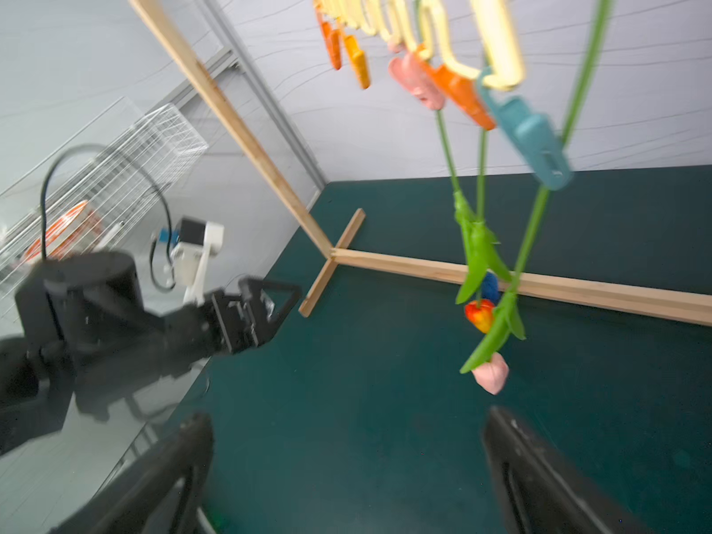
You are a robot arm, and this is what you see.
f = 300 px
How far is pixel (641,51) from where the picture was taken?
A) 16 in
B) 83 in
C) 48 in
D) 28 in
A)
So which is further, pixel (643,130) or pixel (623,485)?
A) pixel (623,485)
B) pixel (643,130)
B)
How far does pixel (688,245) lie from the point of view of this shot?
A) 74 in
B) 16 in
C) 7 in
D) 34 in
B)
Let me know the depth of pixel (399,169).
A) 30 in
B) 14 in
A)
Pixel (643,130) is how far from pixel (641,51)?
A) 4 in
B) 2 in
A)
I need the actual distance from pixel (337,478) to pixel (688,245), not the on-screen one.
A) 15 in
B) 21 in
B)
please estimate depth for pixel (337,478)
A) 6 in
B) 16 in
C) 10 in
B)
